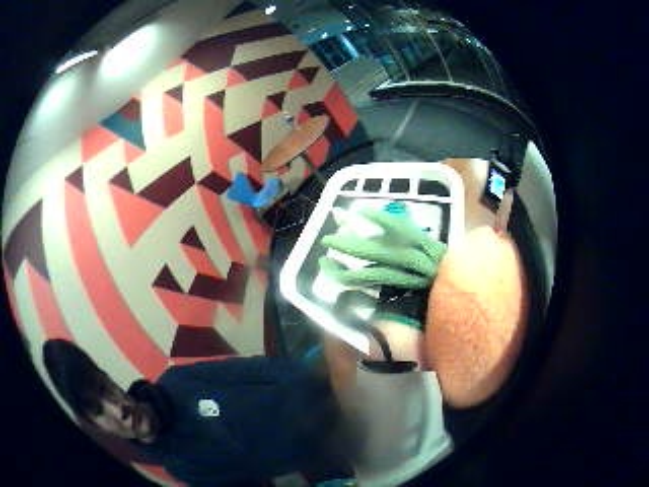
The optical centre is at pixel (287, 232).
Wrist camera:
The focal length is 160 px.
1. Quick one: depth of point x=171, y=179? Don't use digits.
one hundred forty-one centimetres
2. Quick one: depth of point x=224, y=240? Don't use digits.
one hundred seventy-one centimetres
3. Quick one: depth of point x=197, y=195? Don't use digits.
one hundred sixty-five centimetres
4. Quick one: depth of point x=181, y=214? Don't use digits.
one hundred thirty-nine centimetres
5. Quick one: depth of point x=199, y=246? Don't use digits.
one hundred forty-one centimetres
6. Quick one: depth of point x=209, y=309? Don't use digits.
one hundred nine centimetres
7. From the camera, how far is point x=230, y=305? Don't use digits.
one hundred twenty-eight centimetres
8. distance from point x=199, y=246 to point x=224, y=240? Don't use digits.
thirty-three centimetres
